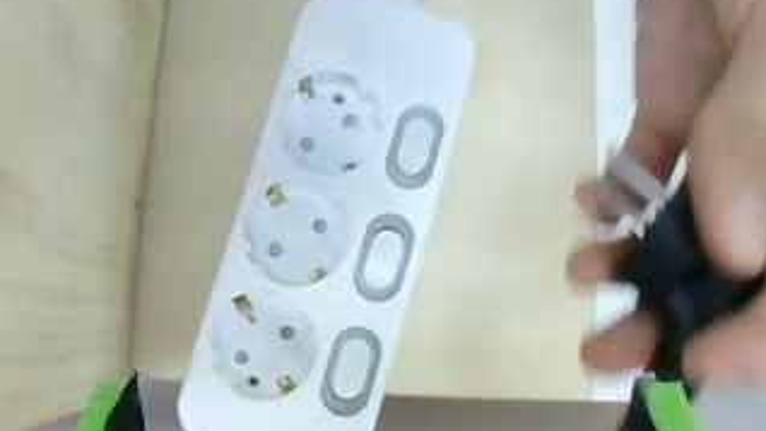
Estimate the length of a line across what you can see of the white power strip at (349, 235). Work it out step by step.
Actual span: about 6.7 cm
Edges: (242, 204), (420, 257)
Span in the image = sqrt((420 - 242)^2 + (257 - 204)^2) = 186 px
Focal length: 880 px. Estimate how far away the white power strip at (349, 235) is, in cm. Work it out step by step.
Depth = focal length * actual span / span in the image = 880 * 6.7 / 186 = 31.7 cm
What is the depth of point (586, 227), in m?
0.35
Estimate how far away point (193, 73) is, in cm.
35.9
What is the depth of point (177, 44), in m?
0.36
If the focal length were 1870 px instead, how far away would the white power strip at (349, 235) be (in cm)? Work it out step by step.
Depth = focal length * actual span / span in the image = 1870 * 6.7 / 186 = 67.4 cm
